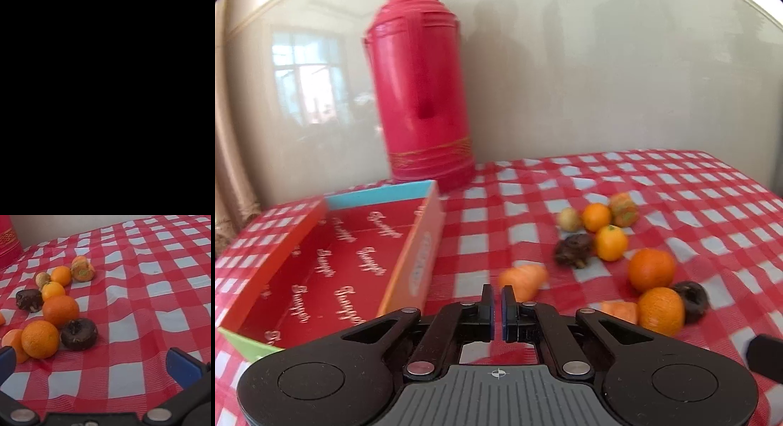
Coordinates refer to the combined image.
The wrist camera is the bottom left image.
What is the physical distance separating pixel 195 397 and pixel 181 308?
184 millimetres

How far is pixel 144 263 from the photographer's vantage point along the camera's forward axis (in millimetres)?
340

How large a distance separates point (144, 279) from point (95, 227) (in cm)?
33.4

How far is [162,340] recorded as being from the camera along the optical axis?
20.3 centimetres

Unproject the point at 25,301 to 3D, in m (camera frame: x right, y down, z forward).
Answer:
(-0.105, -0.024, 0.290)

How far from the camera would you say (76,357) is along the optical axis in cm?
21.9

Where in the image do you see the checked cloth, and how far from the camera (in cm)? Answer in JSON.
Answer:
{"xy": [206, 282], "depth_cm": 26.7}

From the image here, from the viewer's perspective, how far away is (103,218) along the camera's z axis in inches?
21.79

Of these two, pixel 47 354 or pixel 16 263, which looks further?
pixel 16 263

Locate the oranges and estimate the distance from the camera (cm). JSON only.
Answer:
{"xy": [61, 311], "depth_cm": 24.0}

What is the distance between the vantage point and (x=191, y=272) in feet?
0.959

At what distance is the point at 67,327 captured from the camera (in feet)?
0.743

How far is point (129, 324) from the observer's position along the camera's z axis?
0.239 metres

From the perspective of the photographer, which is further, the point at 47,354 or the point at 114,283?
the point at 114,283

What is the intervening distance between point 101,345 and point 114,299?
0.071m

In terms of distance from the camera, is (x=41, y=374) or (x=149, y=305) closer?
(x=41, y=374)

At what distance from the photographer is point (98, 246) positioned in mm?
433

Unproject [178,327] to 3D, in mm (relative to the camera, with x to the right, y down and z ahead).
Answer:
(71, 8, 218)

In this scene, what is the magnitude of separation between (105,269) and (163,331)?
0.176 m
